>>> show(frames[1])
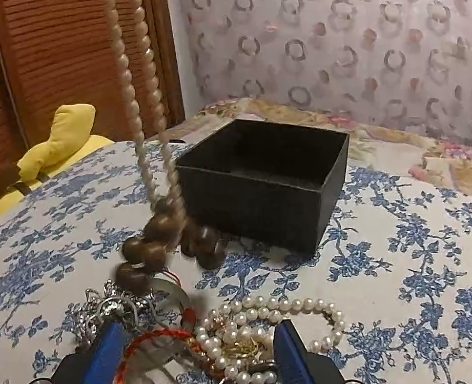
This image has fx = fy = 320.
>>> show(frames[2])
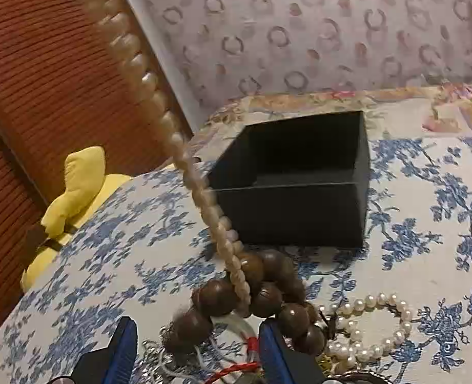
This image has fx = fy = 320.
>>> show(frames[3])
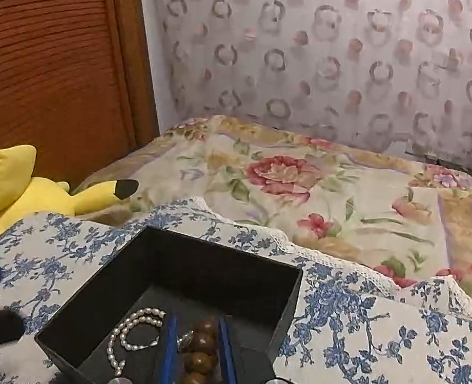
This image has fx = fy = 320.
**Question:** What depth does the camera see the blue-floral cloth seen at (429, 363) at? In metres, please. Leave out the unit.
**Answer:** 0.18

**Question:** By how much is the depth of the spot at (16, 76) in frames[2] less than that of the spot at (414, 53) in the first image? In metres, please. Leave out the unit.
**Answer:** 0.86

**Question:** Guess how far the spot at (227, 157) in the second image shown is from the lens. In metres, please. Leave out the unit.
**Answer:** 0.30

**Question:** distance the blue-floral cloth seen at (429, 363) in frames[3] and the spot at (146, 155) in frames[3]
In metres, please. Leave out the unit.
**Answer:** 1.07

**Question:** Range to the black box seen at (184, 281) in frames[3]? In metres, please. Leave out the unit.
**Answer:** 0.24

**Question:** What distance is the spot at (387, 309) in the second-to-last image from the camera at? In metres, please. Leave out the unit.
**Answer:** 0.17

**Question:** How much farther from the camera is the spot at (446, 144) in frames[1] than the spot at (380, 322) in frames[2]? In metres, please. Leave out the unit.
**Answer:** 0.99

